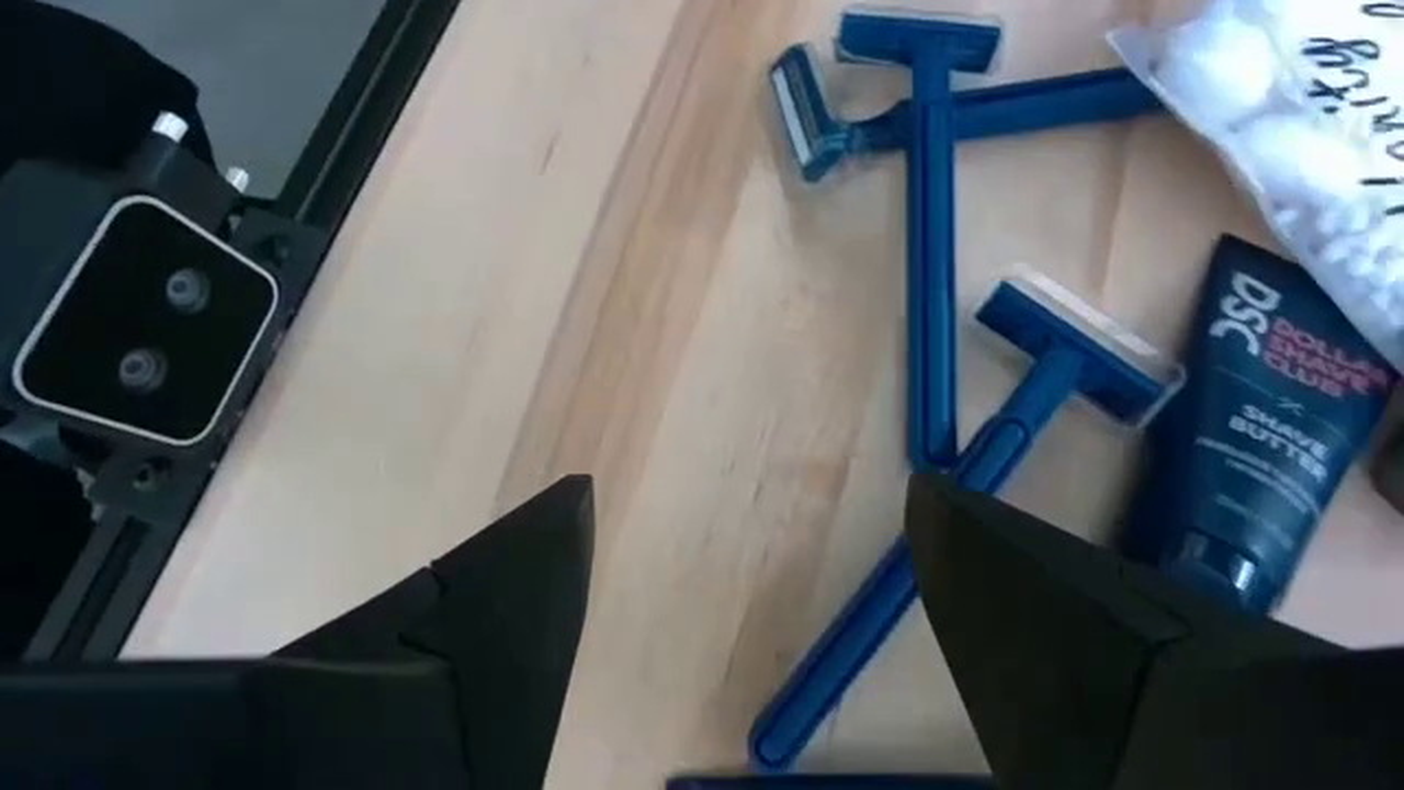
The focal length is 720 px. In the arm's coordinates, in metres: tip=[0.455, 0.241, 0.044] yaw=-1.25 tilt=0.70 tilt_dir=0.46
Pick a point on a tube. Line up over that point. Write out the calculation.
Tube: at (1251, 448)
Where the gripper would land: (772, 548)
Offset right in the picture ≈ 0.092 m
Offset up in the picture ≈ 0.016 m
Picture right, in the arm's axes = (cos(yaw), sin(yaw)) = (cos(-1.25), sin(-1.25)) = (0.315, -0.949)
Picture up, in the arm's axes = (-sin(yaw), cos(yaw)) = (0.949, 0.315)
Move = offset right × picture right + offset up × picture up = 0.092 × (0.315, -0.949) + 0.016 × (0.949, 0.315) = (0.044, -0.082) m
Target = tip + move = (0.455, 0.241) + (0.044, -0.082) = (0.499, 0.159) m
Length of the move = √(0.044² + (-0.082)²) = 0.093 m
Lined up already (within 0.02 m)? 0.093 ≥ 0.02, so no
